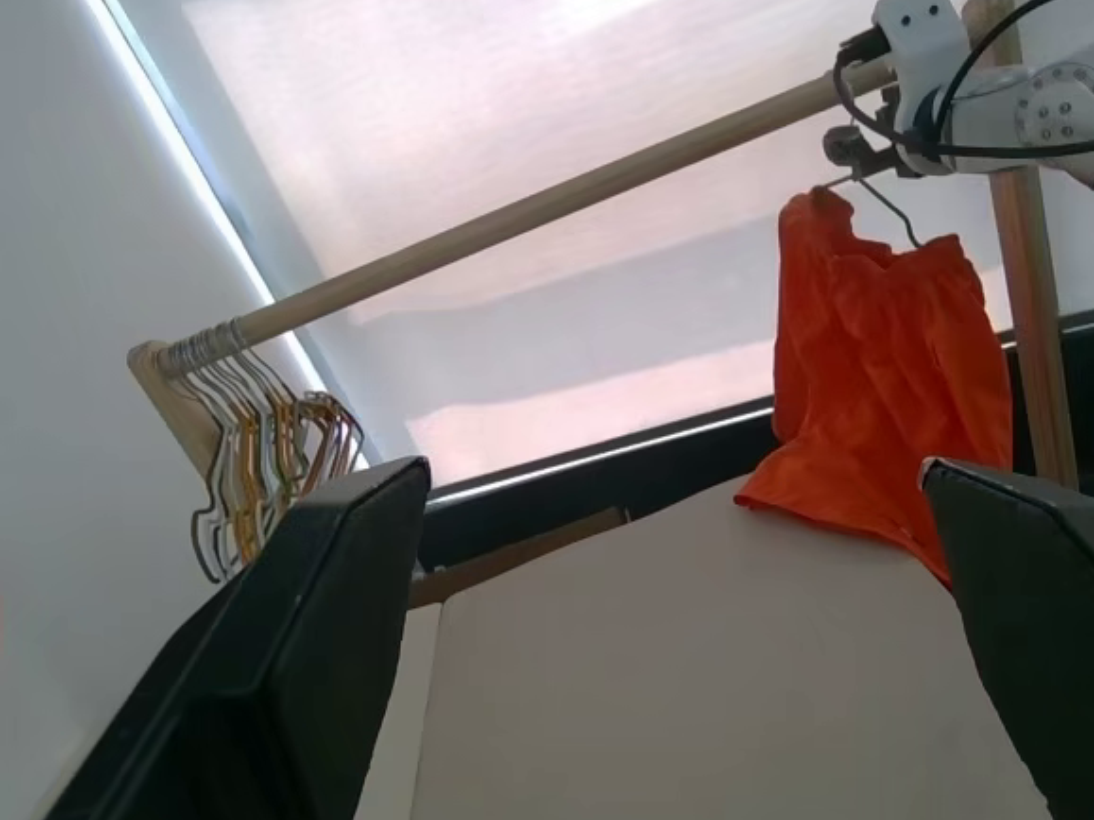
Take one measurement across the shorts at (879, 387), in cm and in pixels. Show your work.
Real size ≈ 19.5 cm
Endpoints: (776, 371), (1011, 408)
Size in pixels = sqrt((1011 - 776)^2 + (408 - 371)^2) = 238 px
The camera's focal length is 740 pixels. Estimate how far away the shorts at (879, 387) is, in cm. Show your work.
Distance = focal length * real size / size in pixels = 740 * 19.5 / 238 = 60.6 cm
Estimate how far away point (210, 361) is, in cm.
63.8
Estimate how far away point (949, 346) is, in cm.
55.7
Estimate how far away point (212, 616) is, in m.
0.067
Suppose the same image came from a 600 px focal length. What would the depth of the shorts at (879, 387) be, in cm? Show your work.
Distance = focal length * real size / size in pixels = 600 * 19.5 / 238 = 49.2 cm
